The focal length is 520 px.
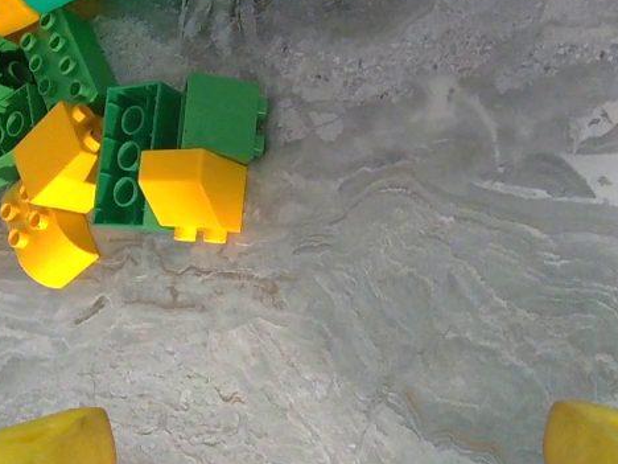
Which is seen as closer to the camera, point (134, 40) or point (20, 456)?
point (20, 456)

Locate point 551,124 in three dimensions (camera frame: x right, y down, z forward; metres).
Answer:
(0.083, -0.036, 0.173)

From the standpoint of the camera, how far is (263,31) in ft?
0.757

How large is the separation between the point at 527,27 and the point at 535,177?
0.055 meters

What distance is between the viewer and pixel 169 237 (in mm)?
241

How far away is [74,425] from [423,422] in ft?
0.425

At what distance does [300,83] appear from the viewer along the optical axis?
21.9cm

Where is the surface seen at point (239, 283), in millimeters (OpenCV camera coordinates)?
(-29, 22, 221)

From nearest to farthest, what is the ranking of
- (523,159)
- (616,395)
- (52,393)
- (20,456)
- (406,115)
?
(20,456) → (616,395) → (523,159) → (406,115) → (52,393)

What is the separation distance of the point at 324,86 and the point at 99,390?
17.7cm

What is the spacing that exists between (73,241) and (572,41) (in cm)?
22.8

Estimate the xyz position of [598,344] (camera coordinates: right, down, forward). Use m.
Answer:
(0.092, 0.035, 0.159)

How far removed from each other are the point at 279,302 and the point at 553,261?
0.105 metres

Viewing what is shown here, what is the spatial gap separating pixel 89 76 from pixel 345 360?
18.0 cm

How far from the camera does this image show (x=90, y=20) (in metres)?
0.283

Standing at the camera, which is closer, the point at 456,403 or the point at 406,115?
the point at 456,403

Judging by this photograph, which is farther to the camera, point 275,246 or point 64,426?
point 275,246

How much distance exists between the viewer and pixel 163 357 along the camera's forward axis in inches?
9.22

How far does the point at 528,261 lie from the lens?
0.560ft

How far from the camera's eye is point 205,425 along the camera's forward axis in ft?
0.723

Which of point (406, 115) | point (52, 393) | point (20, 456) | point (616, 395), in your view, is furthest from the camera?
point (52, 393)

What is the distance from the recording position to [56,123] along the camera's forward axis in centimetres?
23.7

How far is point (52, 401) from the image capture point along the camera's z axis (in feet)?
0.860
